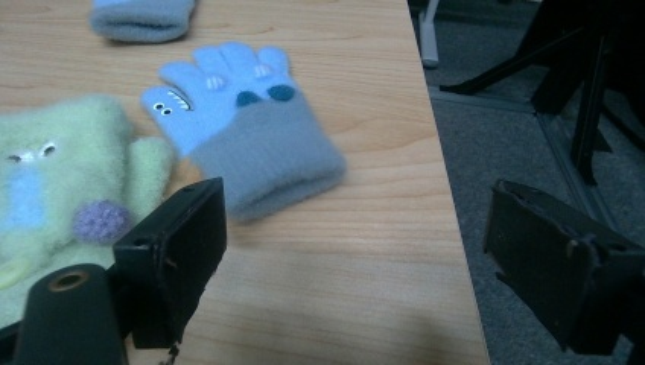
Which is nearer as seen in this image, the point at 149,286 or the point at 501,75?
the point at 149,286

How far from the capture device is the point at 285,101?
16.8cm

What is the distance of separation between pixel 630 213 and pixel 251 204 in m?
1.176

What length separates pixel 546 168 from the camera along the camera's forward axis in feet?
3.284

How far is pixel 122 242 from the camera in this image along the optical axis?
0.061 m

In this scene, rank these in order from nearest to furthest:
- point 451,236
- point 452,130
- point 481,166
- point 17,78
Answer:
point 451,236, point 17,78, point 481,166, point 452,130

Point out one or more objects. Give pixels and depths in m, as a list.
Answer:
- blue glove (245, 123): 0.154 m
- worktop (343, 304): 0.116 m
- green mitten (61, 169): 0.117 m

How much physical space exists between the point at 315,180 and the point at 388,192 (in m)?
0.035

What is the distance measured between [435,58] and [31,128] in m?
1.400

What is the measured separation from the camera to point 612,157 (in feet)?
3.433

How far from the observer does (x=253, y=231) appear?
0.436ft

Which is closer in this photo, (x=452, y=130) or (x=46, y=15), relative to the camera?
(x=46, y=15)

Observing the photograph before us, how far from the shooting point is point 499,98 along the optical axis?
1.223 m

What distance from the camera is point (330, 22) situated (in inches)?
10.15

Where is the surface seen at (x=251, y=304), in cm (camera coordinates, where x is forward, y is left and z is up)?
(11.4, 2.4, -4.3)

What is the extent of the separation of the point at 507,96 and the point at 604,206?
0.508 meters

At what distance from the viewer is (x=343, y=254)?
129mm

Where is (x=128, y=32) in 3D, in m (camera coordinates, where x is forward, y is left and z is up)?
(0.209, 0.123, 0.095)
